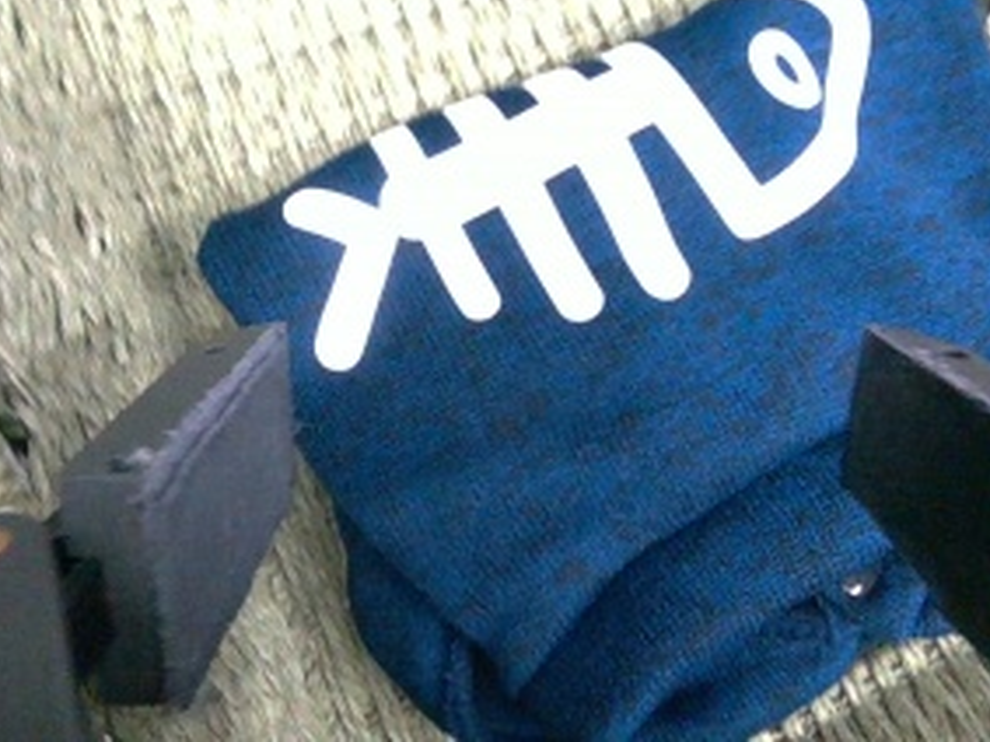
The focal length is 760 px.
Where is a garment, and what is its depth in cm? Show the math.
Position in the image: (578, 278)
Opposite edges: (557, 71), (837, 673)
Span in the image = sqrt((837 - 557)^2 + (673 - 71)^2) = 664 px
Physical span: about 14.9 cm
Distance from the camera = focal length * physical span / span in the image = 760 * 14.9 / 664 = 17.1 cm
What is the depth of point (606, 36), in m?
0.235
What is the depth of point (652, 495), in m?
0.160
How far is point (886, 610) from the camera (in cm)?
17.1
